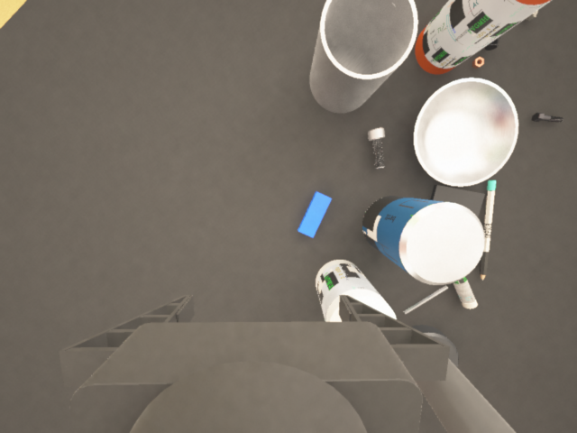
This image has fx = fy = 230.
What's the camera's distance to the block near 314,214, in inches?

11.5 in

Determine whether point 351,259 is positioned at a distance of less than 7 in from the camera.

No

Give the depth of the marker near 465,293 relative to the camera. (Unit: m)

0.303 m

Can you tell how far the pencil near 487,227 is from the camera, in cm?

29.9 cm

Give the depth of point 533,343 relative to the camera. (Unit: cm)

33.1 cm

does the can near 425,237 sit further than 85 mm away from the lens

Yes

